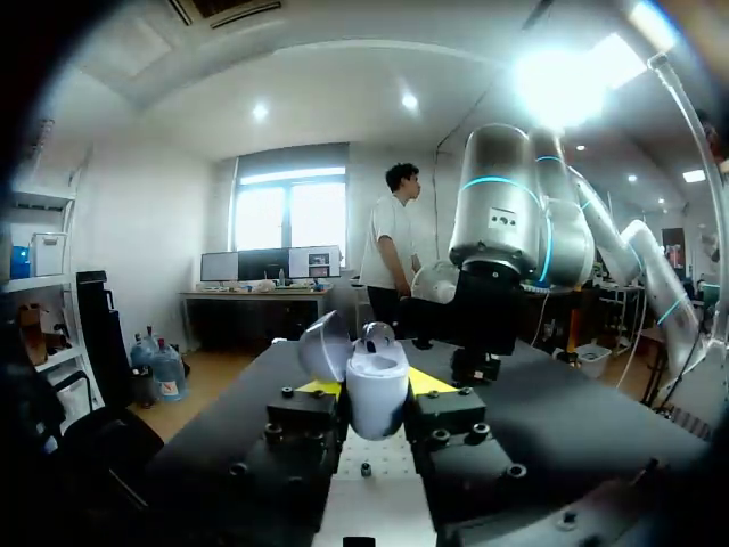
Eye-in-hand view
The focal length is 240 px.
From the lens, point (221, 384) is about 1.6 metres away.
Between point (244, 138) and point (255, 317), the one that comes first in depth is point (244, 138).
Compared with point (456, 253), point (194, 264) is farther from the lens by 2.1 metres.
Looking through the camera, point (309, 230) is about 2.9 metres away.
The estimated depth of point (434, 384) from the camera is 0.1 metres.
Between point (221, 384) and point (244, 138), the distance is 2.6 metres.
